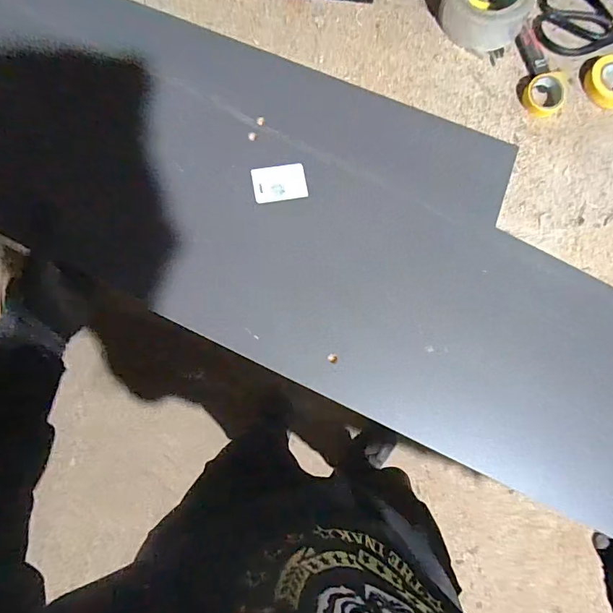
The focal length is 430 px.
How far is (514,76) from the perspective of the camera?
1.938 ft

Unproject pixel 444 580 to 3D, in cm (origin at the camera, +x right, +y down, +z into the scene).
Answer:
(16.6, 33.0, 50.7)

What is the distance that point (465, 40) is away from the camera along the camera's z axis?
0.592 m

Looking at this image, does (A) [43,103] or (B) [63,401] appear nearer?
(A) [43,103]

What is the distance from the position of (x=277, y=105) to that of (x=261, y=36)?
0.413 ft

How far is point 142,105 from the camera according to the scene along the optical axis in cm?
50.8

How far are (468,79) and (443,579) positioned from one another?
636 millimetres

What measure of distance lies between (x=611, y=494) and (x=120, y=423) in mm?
1376

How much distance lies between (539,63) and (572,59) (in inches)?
2.00

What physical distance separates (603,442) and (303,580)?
0.424 m

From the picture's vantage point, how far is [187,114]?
0.512m

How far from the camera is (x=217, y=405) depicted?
1446mm

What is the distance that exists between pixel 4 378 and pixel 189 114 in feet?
1.121

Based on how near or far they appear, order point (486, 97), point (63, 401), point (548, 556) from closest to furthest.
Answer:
point (486, 97) < point (63, 401) < point (548, 556)

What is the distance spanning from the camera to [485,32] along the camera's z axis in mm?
579

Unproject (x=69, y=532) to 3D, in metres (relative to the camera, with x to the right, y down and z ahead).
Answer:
(-0.756, 0.722, 1.368)

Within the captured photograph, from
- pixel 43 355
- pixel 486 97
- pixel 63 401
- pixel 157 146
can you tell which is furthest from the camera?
pixel 63 401

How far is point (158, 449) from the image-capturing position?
147.0 centimetres

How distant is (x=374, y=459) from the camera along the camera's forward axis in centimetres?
138.3

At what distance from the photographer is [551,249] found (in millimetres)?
551

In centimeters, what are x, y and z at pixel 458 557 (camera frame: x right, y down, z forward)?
(51.8, 85.8, 143.6)

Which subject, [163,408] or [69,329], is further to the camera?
[163,408]
